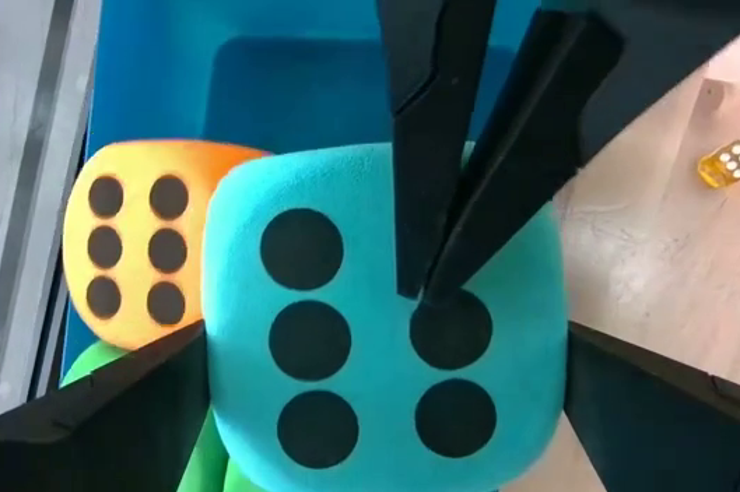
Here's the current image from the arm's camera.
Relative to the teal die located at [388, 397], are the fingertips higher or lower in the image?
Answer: Higher.
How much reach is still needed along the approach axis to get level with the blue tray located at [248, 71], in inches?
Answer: 6.5 inches.
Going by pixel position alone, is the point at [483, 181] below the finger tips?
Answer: No.
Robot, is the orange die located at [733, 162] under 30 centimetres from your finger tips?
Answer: Yes.
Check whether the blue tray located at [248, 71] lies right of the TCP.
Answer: No.
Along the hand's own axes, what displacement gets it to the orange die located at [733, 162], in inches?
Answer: 5.5 inches right; 1.2 inches up; 3.1 inches forward.
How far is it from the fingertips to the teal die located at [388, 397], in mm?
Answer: 18 millimetres.
